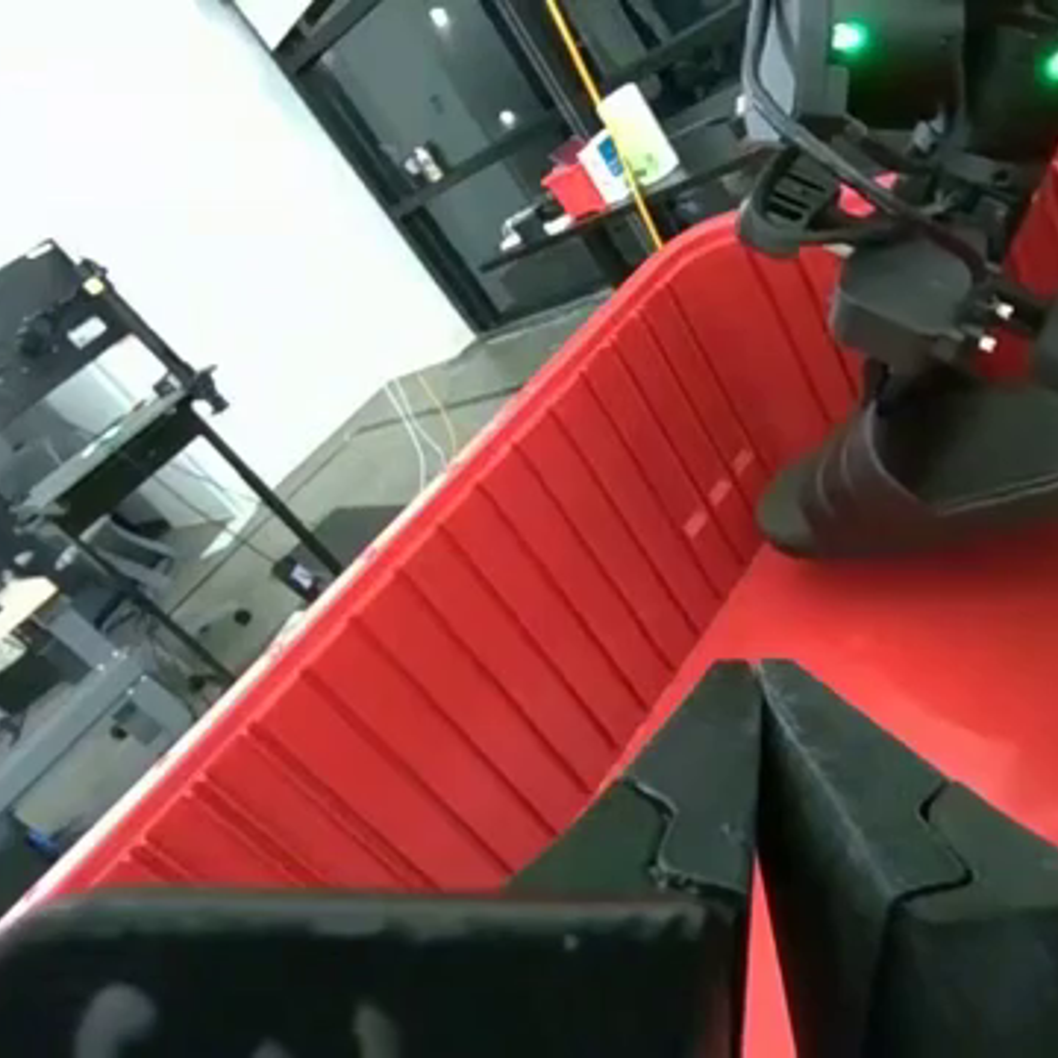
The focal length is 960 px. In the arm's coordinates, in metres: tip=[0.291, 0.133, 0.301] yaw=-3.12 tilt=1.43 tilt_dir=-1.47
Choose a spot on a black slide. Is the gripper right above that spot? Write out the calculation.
Black slide: pixel (1012, 454)
Where the gripper would land: below the image
Offset right in the image ≈ 0.077 m
Offset up in the image ≈ 0.334 m
Image right, in the arm's axes = (cos(yaw), sin(yaw)) = (cos(-3.12), sin(-3.12)) = (-1.000, -0.022)
Image up, in the arm's axes = (-sin(yaw), cos(yaw)) = (0.022, -1.000)
Move = offset right × image right + offset up × image up = 0.077 × (-1.000, -0.022) + 0.334 × (0.022, -1.000) = (-0.070, -0.336) m
New position = tip + move = (0.291, 0.133) + (-0.070, -0.336) = (0.221, -0.203) m
Length of the move = √((-0.070)² + (-0.336)²) = 0.343 m
Lined up (within 0.02 m)? 0.343 ≥ 0.02, so no
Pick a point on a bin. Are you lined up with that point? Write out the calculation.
Bin: pixel (574, 559)
Where the gripper would land: below the image
Offset right in the image ≈ -0.158 m
Offset up in the image ≈ 0.386 m
Image right, in the arm's axes = (cos(yaw), sin(yaw)) = (cos(-3.12), sin(-3.12)) = (-1.000, -0.022)
Image up, in the arm's axes = (-sin(yaw), cos(yaw)) = (0.022, -1.000)
Move = offset right × image right + offset up × image up = -0.158 × (-1.000, -0.022) + 0.386 × (0.022, -1.000) = (0.166, -0.383) m
New position = tip + move = (0.291, 0.133) + (0.166, -0.383) = (0.457, -0.250) m
Length of the move = √(0.166² + (-0.383)²) = 0.417 m
Lined up (within 0.02 m)? 0.417 ≥ 0.02, so no
